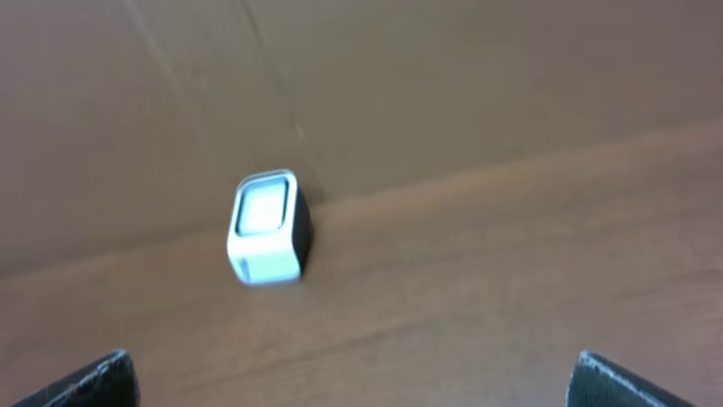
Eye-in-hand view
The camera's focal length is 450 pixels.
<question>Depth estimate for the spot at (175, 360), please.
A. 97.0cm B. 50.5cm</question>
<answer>B</answer>
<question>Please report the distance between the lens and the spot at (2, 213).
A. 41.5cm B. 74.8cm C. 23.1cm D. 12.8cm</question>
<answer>B</answer>
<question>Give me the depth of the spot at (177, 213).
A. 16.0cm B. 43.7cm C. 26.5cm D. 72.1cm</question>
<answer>D</answer>
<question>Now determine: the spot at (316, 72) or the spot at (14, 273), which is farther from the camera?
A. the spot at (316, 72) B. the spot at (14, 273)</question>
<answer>B</answer>
